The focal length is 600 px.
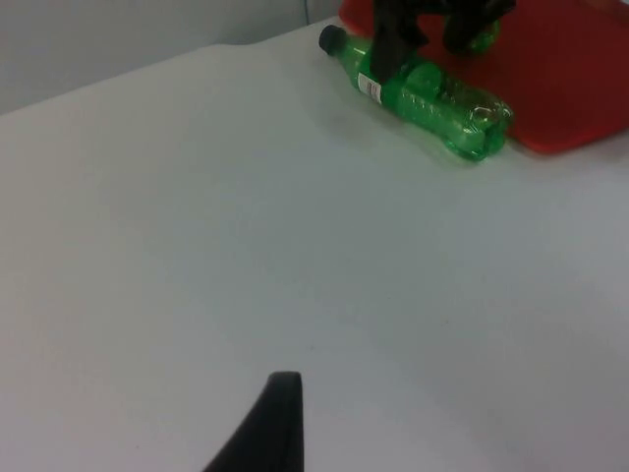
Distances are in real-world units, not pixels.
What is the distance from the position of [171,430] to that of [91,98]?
0.430 meters

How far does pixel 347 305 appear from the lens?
47.4 cm

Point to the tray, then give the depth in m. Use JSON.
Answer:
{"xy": [580, 88], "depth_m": 0.622}

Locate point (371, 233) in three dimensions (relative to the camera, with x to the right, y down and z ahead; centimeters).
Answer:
(4.6, -1.2, 52.1)

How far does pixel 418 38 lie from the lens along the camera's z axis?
508 mm

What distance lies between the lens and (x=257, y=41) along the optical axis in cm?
77.1

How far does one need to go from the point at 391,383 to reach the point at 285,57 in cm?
43.8

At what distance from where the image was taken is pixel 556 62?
25.77 inches

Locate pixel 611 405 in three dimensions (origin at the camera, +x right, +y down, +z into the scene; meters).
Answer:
(0.195, 0.106, 0.405)

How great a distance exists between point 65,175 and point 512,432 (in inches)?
18.65

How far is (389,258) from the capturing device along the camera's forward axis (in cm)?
50.2

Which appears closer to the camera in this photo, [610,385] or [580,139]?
[610,385]

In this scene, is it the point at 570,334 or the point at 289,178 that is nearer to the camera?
the point at 570,334

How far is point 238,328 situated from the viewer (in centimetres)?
46.9

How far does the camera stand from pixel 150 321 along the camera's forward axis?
481mm

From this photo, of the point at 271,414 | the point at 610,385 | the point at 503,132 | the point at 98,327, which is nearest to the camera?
the point at 271,414

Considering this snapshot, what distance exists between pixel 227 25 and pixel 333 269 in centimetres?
39.4

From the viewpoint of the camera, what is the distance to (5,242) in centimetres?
55.2
